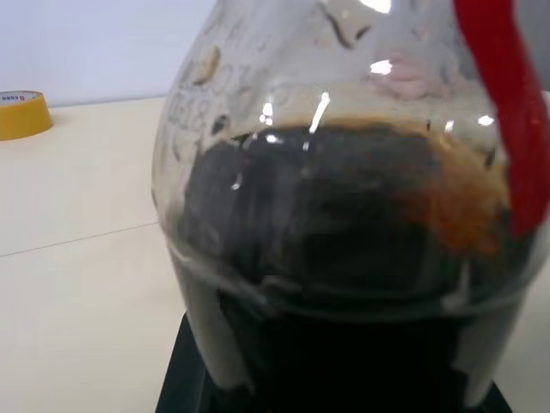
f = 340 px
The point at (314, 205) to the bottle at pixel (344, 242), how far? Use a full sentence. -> Between the point at (314, 205) and the bottle at pixel (344, 242), the distance is 2.6cm.
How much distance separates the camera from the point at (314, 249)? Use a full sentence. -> Measured from the camera, the point at (314, 249) is 13.8cm away.
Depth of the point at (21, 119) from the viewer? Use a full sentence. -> The range from the camera to the point at (21, 119) is 41.9cm.
